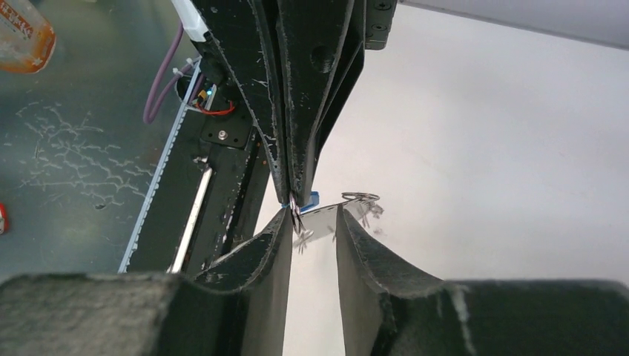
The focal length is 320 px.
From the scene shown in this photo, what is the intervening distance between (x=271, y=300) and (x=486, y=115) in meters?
0.55

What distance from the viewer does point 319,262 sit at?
1.464 ft

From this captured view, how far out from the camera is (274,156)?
5.25 inches

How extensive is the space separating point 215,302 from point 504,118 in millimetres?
595

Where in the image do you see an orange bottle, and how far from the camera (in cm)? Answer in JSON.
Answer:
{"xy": [22, 33], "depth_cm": 45.9}

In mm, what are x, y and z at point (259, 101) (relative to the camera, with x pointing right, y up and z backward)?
(-21, 28, -115)

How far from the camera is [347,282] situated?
0.329 feet

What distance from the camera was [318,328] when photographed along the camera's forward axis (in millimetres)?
421

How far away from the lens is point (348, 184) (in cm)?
48.1

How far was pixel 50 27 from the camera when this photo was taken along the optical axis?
508 mm

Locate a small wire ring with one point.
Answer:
(361, 196)

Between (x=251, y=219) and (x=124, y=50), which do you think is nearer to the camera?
(x=251, y=219)

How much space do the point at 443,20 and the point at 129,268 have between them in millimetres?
656

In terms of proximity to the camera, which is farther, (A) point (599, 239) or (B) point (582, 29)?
(B) point (582, 29)

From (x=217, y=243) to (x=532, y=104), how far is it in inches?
21.94

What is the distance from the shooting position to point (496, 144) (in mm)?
512

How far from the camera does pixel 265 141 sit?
12.8 cm

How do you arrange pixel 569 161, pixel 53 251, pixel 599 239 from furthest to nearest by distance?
pixel 569 161 > pixel 599 239 > pixel 53 251

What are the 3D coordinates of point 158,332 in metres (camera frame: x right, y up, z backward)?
(-0.015, -0.015, -0.031)
